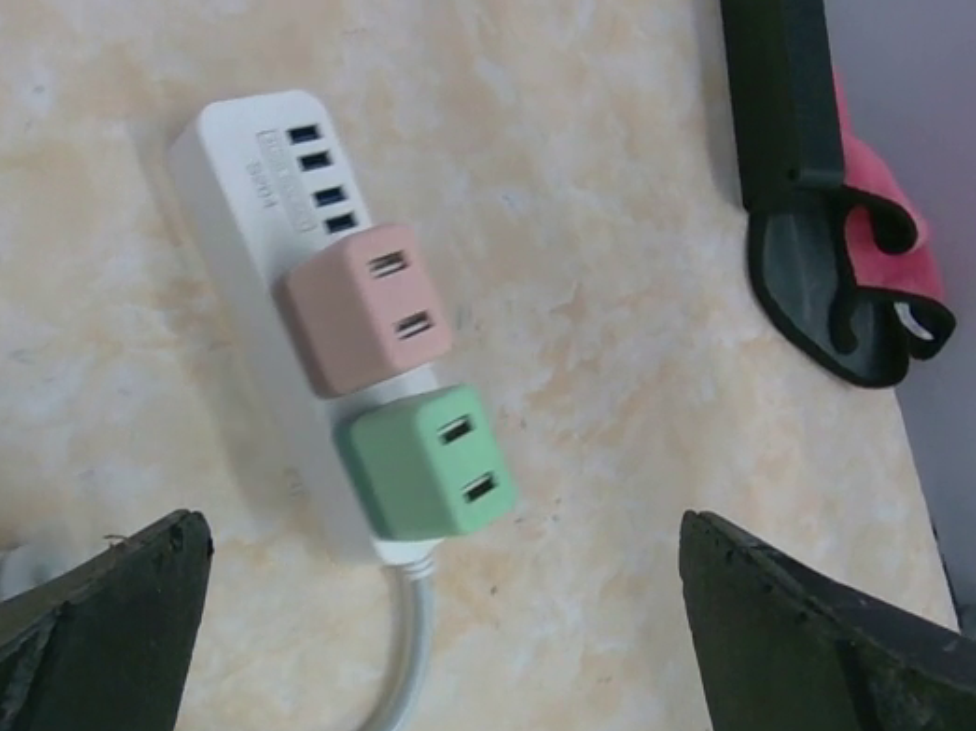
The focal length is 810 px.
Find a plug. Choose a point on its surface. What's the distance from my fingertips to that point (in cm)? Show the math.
Where the fingertips would meet: at (442, 532), depth ~ 14.9 cm
Plug: at (420, 454), depth ~ 22.4 cm
Ahead = object depth - fingertip depth = 22.4 - 14.9 = 7.5 cm
Right of the fingertips ~ -0.6 cm
Down from the fingertips ~ -1.2 cm
Straight-line distance = sqrt(ahead**2 + right**2 + down**2) = sqrt(7.5**2 + (-0.6)**2 + (-1.2)**2) = 7.6 cm
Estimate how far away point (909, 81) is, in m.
0.57
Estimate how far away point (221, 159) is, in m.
0.25
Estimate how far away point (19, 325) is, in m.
0.23
